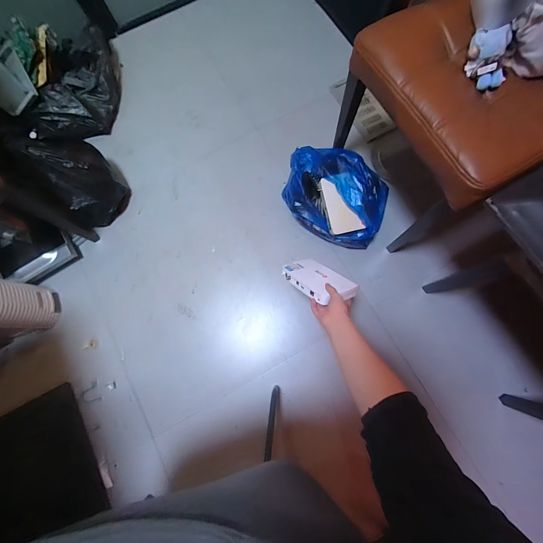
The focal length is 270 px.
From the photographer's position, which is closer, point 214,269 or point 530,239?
point 530,239

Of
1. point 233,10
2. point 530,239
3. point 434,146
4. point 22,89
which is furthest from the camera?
point 233,10

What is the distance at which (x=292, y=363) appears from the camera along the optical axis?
2.787ft

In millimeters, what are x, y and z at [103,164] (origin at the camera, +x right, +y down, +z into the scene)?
(-543, -346, 874)

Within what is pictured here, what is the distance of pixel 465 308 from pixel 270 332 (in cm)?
60.8

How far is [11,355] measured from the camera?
2.929 feet

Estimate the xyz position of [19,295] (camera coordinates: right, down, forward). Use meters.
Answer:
(-0.725, 0.071, 0.779)

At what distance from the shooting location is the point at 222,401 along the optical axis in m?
0.846

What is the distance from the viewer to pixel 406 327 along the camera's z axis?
83.8 centimetres

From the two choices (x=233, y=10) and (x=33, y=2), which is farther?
(x=233, y=10)

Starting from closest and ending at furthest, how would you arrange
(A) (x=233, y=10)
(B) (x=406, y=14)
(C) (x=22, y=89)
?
(B) (x=406, y=14)
(C) (x=22, y=89)
(A) (x=233, y=10)

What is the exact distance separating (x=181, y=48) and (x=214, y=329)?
120.6 centimetres

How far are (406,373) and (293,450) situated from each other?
0.412 meters

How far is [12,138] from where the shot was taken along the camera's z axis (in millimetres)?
722

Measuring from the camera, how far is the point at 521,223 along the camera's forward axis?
0.427m

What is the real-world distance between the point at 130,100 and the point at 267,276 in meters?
0.863

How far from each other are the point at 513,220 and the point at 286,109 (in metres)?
0.836

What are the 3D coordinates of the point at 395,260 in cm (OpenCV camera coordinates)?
(40.7, -3.4, 87.4)

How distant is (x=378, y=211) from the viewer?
2.800 ft

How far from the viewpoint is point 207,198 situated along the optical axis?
97.5 centimetres

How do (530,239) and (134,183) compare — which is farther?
(134,183)

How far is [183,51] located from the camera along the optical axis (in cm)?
117.3

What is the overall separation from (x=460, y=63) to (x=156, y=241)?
93.3 cm
